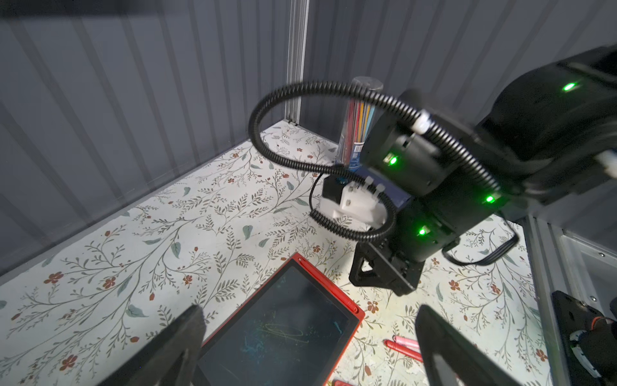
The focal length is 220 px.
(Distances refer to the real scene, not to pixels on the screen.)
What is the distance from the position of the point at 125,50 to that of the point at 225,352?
438 mm

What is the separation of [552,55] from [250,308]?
66.1 cm

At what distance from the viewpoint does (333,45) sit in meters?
0.592

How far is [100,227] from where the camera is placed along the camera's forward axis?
37.3 cm

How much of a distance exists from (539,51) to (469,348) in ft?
1.894

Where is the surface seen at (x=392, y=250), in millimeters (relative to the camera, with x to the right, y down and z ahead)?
(88, 57, 226)

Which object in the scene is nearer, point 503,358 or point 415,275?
point 415,275

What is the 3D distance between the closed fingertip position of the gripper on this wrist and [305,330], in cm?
24.4

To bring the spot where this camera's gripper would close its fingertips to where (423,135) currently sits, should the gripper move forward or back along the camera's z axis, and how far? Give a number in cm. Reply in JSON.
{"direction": "forward", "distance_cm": 5.4}

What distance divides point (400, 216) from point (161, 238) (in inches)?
15.09

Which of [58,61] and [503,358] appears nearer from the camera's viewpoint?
[58,61]

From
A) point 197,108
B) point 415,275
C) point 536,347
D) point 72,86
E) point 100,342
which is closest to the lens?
point 415,275

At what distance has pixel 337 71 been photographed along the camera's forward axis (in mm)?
621

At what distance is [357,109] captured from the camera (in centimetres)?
46.4

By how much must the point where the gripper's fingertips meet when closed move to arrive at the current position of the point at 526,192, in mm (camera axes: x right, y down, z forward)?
(139, -51, 42)

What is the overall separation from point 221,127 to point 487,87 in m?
0.615

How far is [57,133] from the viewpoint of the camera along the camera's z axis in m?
0.308

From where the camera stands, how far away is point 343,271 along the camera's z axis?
37.4cm

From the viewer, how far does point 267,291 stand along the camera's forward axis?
33.2cm

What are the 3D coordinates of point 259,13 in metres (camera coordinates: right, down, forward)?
(-0.114, -0.395, 0.508)

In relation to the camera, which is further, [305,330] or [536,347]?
[536,347]

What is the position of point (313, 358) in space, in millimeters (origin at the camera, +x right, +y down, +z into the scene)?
(7, 202, 281)

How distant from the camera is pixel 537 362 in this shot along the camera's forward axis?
31.3 cm

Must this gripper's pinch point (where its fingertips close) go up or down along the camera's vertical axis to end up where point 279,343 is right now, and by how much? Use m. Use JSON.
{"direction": "down", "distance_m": 0.138}

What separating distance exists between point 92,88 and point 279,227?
35.0cm

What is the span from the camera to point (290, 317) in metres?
0.311

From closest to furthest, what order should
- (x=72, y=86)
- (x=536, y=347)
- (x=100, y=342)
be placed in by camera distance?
(x=100, y=342), (x=72, y=86), (x=536, y=347)
